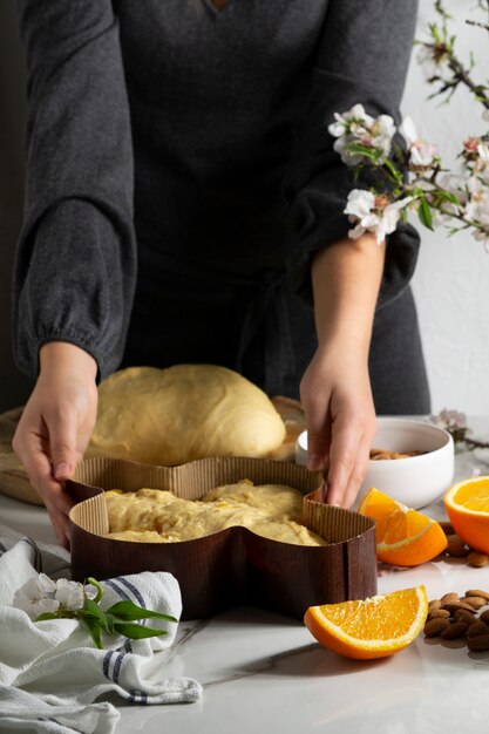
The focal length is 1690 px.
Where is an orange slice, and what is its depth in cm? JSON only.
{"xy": [369, 624], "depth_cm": 109.4}
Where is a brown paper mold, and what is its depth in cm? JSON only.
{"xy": [231, 546], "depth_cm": 115.3}
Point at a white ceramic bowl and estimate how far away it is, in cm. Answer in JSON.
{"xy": [411, 469], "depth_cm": 130.1}
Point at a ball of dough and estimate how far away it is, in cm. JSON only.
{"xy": [183, 414], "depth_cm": 145.1}
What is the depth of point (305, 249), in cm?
142.0
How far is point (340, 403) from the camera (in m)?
1.278
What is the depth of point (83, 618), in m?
1.089
